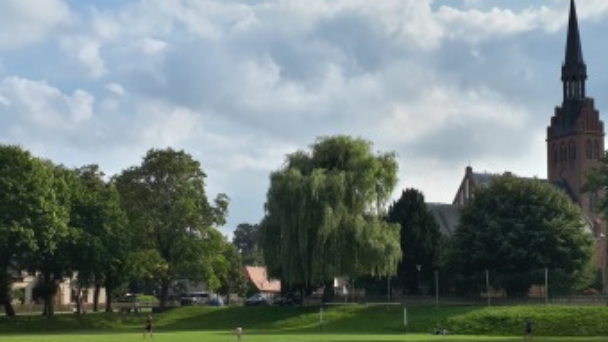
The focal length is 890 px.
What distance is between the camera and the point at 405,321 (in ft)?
218

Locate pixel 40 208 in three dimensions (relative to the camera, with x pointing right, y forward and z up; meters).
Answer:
(-20.31, 68.00, -2.89)

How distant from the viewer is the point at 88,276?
78.2 metres

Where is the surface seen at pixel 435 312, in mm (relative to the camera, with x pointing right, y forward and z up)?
(10668, 71804, -11477)

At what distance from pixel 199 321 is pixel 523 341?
3380 cm

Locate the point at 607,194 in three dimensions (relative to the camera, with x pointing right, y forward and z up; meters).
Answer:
(22.34, 65.87, -1.74)

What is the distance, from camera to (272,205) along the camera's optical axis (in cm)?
7411

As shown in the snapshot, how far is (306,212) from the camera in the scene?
72.2 metres

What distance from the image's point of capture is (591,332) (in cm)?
6261

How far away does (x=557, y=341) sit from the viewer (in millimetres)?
53321

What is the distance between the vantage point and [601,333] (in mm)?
62300

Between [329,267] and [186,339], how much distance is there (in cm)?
2372

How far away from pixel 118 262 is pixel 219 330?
1341cm

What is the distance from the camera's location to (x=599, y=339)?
56.3m

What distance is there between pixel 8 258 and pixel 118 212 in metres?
10.6

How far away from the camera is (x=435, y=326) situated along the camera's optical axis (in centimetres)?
6602

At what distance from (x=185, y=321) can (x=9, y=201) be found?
1937cm

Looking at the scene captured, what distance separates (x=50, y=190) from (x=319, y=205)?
21.4m
